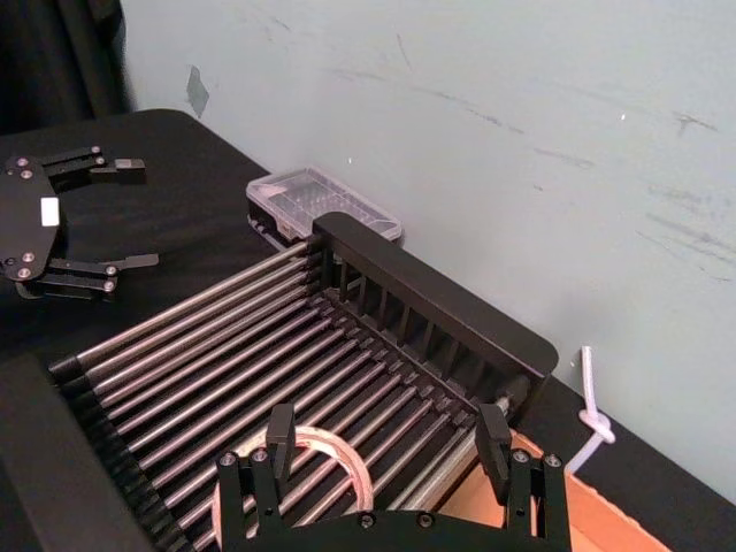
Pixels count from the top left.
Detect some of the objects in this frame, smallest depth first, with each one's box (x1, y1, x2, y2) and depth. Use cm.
orange box: [440, 434, 669, 552]; 27.3 cm
black dish rack: [0, 213, 558, 551]; 29.1 cm
copper ring: [212, 425, 374, 546]; 29.7 cm
clear plastic box: [246, 167, 402, 241]; 46.8 cm

